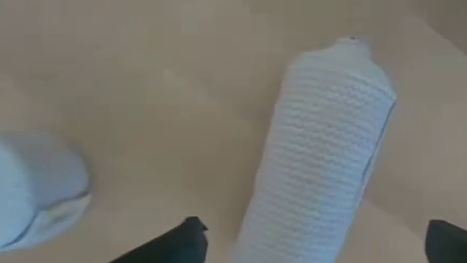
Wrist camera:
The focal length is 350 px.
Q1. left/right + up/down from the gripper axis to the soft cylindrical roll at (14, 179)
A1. Move 0.105 metres to the left and 0.012 metres up.

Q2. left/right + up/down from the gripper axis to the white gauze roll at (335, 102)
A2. Move 0.011 metres to the right and 0.034 metres up.

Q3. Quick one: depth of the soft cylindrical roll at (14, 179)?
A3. Somewhere near 0.123 metres.

